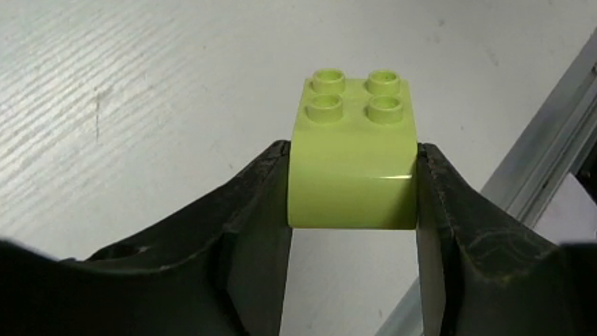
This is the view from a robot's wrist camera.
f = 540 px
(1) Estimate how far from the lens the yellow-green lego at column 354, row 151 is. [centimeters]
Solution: 13.3 centimeters or so.
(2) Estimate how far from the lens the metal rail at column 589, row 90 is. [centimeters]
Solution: 47.7 centimeters or so.
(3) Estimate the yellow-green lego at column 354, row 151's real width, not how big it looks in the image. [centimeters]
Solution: Just about 3.2 centimeters.
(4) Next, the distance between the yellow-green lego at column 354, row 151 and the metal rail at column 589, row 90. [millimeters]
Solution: Roughly 397 millimeters in a straight line.
